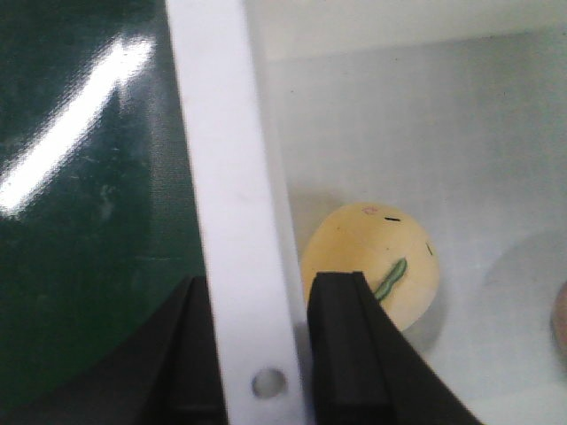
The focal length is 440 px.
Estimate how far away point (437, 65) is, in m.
0.312
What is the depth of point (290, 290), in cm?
7.9
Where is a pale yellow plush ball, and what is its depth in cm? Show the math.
Location: (373, 239)
Opposite edges: (310, 240), (439, 282)
Size in pixels = √((439 - 310)² + (282 - 240)²) = 136 px
Actual size ≈ 7.1 cm
Depth = focal length × actual size / size in pixels = 440 × 7.1 / 136 = 23.0 cm
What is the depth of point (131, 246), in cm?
33.5
